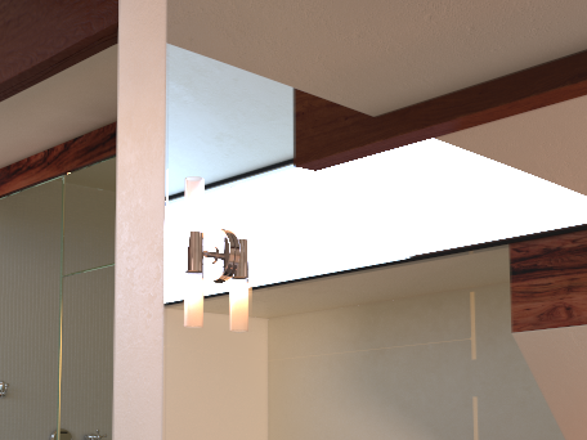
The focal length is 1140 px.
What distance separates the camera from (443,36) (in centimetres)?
213

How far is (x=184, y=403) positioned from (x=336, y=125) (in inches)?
28.5

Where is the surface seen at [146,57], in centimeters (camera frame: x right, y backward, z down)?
(-37, -292, -40)

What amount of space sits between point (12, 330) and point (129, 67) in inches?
110

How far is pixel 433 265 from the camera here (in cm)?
205

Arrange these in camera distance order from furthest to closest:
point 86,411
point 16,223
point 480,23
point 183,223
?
1. point 16,223
2. point 86,411
3. point 183,223
4. point 480,23

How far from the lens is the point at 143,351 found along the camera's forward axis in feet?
8.94

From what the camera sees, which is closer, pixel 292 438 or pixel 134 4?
pixel 292 438

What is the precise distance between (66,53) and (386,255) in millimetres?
1517

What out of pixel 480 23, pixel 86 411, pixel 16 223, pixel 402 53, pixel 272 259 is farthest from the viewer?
pixel 16 223

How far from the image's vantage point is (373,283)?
2.15 meters

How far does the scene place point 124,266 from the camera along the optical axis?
2.84m

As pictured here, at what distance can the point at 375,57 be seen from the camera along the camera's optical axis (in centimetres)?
226

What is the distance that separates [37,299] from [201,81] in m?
2.85

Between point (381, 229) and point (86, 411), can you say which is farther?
point (86, 411)

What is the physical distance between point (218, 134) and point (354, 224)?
0.52 m

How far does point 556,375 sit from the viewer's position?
1.81m

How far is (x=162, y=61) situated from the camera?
9.38 feet

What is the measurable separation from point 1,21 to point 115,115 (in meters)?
1.34

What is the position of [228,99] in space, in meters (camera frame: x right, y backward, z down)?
(-0.15, -2.60, -0.27)

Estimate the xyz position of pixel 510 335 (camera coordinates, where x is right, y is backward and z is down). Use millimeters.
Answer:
(363, -1892, 192)

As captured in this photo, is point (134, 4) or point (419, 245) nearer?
point (419, 245)

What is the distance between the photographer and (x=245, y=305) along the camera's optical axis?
244 cm
